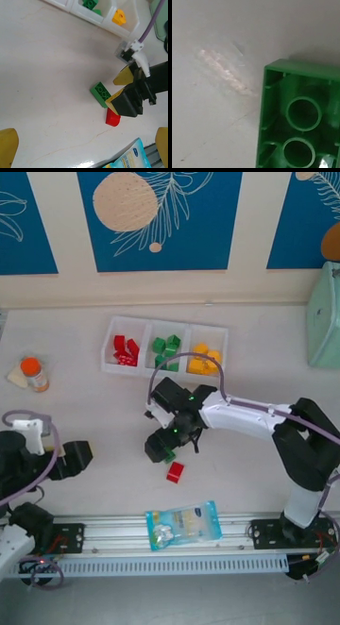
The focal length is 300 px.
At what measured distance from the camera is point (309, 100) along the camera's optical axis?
102 millimetres

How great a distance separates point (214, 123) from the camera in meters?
0.146

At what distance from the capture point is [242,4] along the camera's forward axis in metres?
0.127

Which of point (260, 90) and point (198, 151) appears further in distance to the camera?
point (198, 151)

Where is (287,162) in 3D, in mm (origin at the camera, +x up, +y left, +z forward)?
(-29, -12, 111)

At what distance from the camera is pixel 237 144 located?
0.144 meters

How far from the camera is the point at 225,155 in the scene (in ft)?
0.484

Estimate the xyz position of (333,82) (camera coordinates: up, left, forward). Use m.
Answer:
(0.001, -0.028, 0.104)

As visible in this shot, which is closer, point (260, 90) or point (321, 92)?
point (321, 92)

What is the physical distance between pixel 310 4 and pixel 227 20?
3.7 cm

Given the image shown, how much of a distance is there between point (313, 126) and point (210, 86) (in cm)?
5.8

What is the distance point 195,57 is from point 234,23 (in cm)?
2.6

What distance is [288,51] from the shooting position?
0.408 ft

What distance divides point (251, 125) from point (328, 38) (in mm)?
53

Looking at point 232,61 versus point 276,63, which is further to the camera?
point 232,61

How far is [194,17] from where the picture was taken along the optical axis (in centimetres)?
13.7

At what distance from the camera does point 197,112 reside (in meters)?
0.148

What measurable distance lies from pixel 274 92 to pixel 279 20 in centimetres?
3.2

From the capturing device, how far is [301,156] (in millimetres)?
113

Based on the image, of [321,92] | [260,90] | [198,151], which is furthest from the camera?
[198,151]

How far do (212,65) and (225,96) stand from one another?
15mm

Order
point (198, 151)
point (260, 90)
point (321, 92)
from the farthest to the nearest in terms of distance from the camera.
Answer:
point (198, 151) → point (260, 90) → point (321, 92)

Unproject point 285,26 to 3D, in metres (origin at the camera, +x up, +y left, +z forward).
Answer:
(0.024, -0.012, 0.123)
